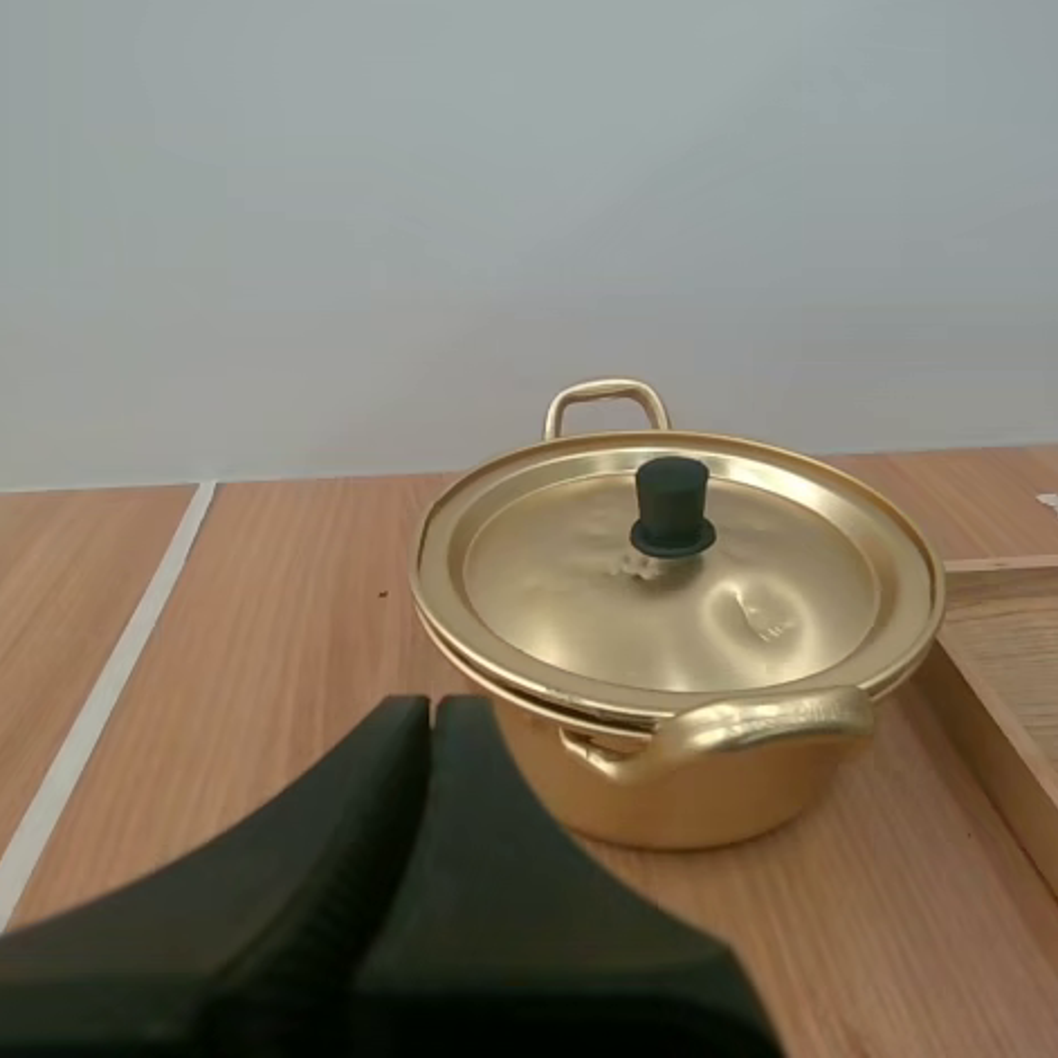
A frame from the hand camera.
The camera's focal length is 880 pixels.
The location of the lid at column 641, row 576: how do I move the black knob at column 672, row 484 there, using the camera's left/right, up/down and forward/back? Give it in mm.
Left by 10 millimetres; down by 28 millimetres; back by 2 millimetres
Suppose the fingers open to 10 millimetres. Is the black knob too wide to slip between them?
Yes
